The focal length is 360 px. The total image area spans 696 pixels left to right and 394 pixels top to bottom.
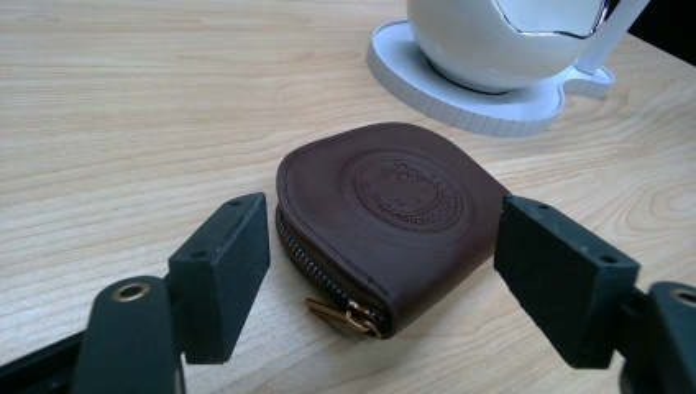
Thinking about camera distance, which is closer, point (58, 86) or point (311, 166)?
point (311, 166)

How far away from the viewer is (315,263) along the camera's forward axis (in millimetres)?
128

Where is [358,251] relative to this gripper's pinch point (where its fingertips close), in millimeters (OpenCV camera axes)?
(-6, 12, 13)

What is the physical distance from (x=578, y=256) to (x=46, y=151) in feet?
0.701

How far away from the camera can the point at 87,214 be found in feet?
0.489

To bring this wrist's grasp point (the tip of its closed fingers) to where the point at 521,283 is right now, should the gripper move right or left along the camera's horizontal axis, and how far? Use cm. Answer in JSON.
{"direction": "right", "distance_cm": 3.4}

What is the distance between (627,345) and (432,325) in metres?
0.088

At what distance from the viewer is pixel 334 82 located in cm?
26.3

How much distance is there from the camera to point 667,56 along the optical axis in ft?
1.644

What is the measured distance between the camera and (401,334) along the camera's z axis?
142mm

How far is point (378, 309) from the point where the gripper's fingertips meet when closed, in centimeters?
2.9

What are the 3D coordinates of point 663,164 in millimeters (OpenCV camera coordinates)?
(251, -26, 281)

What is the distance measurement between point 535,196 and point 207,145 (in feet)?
0.642

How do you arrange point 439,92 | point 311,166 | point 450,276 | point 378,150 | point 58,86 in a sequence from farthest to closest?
point 439,92, point 58,86, point 378,150, point 311,166, point 450,276

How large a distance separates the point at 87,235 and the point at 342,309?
107 mm

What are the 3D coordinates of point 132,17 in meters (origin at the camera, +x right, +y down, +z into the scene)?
(-0.164, -0.137, 0.268)

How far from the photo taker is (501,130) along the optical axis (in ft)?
0.839

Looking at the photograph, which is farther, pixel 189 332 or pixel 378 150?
pixel 378 150

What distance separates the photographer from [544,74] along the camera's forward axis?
247mm

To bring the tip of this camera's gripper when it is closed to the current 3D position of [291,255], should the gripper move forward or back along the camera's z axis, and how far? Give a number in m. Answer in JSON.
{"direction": "forward", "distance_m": 0.027}

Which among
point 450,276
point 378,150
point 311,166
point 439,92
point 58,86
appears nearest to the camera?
point 450,276

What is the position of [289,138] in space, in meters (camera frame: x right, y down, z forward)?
(-0.034, -0.034, 0.209)

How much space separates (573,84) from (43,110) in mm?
405

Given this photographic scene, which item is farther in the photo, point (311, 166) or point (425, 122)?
point (425, 122)

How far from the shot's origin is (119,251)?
140 millimetres

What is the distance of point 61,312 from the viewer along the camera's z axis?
0.122 metres

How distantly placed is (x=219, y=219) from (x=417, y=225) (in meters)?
0.081
